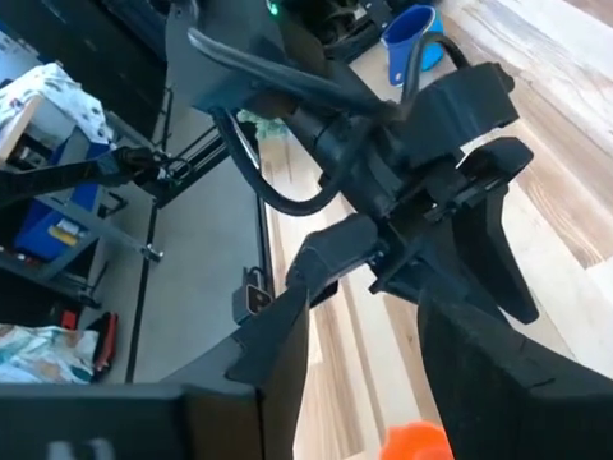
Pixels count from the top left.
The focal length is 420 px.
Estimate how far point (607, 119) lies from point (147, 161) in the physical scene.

32.6 inches

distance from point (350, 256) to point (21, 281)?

138.6 inches

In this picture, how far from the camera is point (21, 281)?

119.0 inches

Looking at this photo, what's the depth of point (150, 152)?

36.4 inches

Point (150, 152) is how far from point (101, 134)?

119.5 inches

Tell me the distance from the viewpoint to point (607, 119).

15.4 inches

